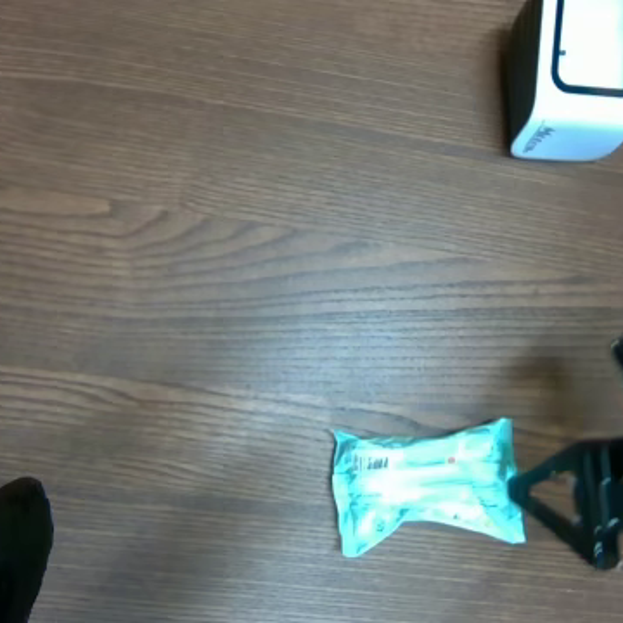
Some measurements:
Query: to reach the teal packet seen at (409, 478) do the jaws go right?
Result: Yes
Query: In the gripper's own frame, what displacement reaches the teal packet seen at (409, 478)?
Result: 2.0 in to the right, 8.1 in down and 9.2 in forward
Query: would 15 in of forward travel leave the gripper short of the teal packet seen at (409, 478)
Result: No
